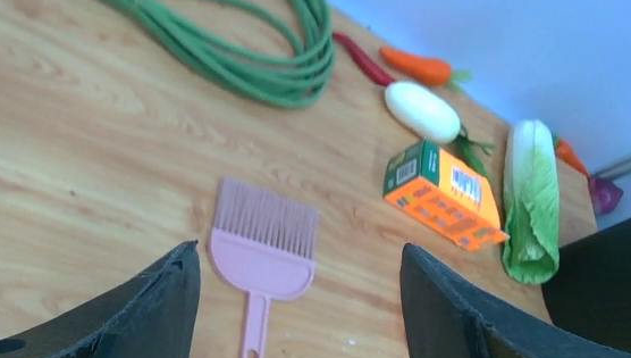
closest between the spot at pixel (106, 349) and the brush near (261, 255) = spot at pixel (106, 349)
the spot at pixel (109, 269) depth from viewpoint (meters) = 0.406
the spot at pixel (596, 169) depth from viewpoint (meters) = 1.060
